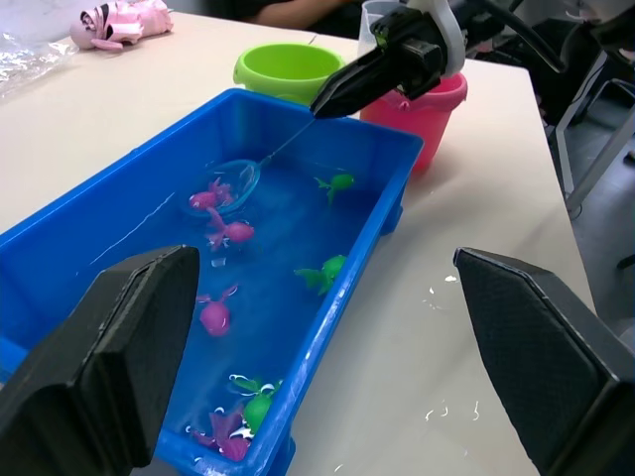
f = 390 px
Comparing the spot at pixel <167, 36> and the spot at pixel <155, 426>, the more distant object is the spot at pixel <167, 36>.
Comparing the spot at pixel <382, 296> and the spot at pixel <14, 313>, the more distant object is the spot at pixel <382, 296>.
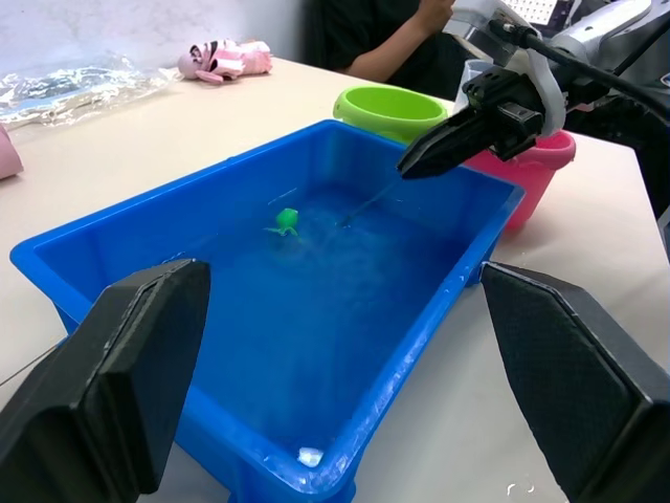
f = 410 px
Comparing the spot at pixel <533, 291> and the spot at pixel <26, 92>, the more distant object is the spot at pixel <26, 92>.
Comparing the spot at pixel <74, 106> and the spot at pixel <110, 245>, the more distant object is the spot at pixel <74, 106>.
